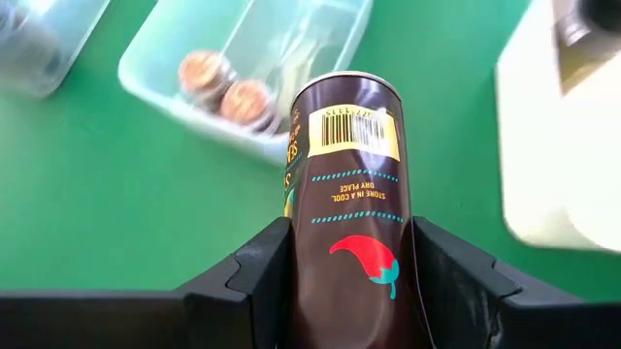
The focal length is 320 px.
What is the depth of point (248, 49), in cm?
30.8
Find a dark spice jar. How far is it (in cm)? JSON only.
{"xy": [356, 305], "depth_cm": 7.6}
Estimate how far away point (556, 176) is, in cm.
18.1
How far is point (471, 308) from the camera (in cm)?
6.2
